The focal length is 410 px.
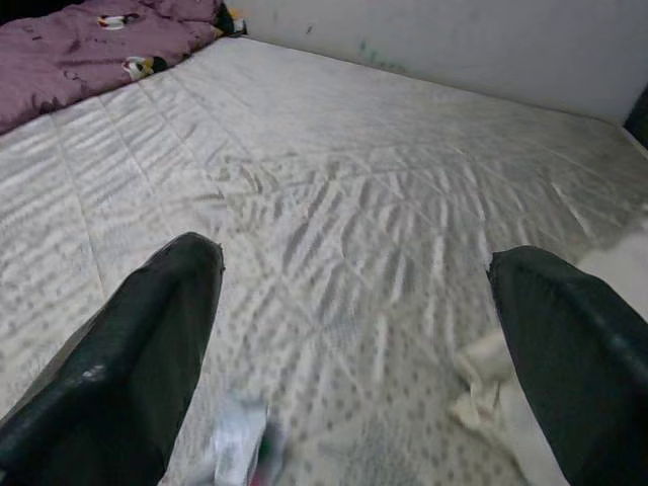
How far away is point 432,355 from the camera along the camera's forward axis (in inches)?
17.69

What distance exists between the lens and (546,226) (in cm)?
71.4

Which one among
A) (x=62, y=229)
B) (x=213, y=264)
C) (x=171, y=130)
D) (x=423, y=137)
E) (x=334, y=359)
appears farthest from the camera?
(x=423, y=137)

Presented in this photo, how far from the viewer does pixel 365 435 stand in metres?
0.366

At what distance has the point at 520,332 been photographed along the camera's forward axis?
8.9cm

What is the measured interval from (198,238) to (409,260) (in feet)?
1.658

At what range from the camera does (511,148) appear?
96.6 cm

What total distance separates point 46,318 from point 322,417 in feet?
0.963

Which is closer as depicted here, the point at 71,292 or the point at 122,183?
the point at 71,292

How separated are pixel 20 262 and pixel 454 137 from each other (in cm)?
85.9

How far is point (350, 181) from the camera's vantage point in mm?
720

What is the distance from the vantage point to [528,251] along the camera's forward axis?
0.310ft

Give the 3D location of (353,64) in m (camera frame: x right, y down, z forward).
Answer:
(0.097, -0.560, 1.306)

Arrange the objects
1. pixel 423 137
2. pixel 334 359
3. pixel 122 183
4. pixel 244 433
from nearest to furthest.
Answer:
pixel 244 433 → pixel 334 359 → pixel 122 183 → pixel 423 137

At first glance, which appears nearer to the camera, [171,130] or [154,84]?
[171,130]

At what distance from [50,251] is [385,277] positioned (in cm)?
41.0

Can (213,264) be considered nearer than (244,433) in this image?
Yes

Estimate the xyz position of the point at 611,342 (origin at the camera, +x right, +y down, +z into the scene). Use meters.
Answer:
(0.044, 0.016, 0.062)

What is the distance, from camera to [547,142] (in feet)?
3.385

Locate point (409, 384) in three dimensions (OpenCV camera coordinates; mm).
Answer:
(87, 147, 415)

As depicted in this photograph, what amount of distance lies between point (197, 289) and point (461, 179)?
78.1 centimetres

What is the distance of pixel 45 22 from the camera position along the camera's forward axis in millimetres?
1042

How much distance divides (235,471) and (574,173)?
92.7 cm
